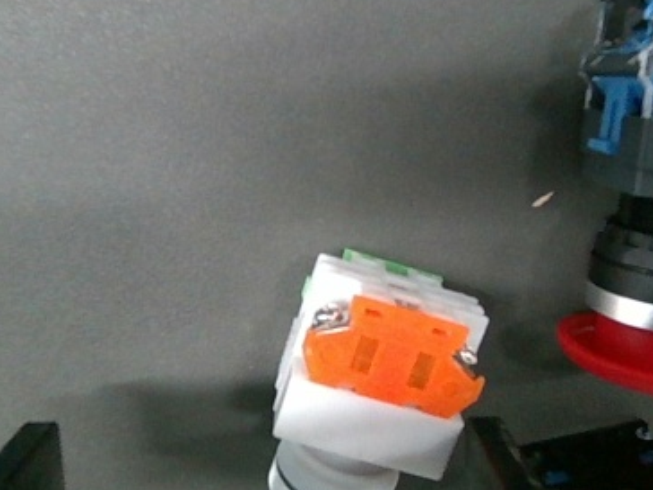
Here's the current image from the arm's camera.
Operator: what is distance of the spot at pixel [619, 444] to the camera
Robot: 168 millimeters
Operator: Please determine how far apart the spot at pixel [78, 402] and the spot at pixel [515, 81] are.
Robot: 130 millimeters
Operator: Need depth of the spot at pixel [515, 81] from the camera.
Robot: 152 millimeters
